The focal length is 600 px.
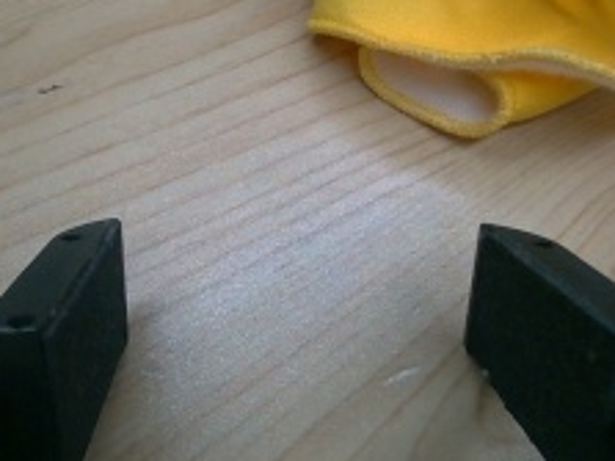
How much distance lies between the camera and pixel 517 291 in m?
0.084

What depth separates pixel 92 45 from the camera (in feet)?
0.453

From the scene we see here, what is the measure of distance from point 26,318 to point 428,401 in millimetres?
69

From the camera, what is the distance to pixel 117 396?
0.324 ft

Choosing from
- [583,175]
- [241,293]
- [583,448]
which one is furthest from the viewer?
[583,175]

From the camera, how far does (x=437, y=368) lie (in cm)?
10.8

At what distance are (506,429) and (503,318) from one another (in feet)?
0.088

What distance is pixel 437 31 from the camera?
0.408 ft

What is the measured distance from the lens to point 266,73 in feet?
0.453

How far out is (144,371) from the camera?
0.332ft

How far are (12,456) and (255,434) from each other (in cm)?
4.3

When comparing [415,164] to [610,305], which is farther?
[415,164]

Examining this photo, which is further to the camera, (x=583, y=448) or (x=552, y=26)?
(x=552, y=26)

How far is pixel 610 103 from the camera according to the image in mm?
143

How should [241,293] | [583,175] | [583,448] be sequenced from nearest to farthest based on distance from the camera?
[583,448], [241,293], [583,175]

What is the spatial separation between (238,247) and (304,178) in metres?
0.021

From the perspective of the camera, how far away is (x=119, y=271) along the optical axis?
8.8cm

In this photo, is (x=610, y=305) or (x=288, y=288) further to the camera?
(x=288, y=288)

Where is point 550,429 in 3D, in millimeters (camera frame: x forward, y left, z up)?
(78, -30, -25)

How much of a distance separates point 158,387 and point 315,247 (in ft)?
0.130

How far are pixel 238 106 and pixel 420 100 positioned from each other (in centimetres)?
3.9

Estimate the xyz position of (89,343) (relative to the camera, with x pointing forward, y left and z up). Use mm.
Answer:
(74, 28, -15)

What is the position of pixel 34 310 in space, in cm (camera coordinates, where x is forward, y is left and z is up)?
(6.4, 3.0, -0.9)
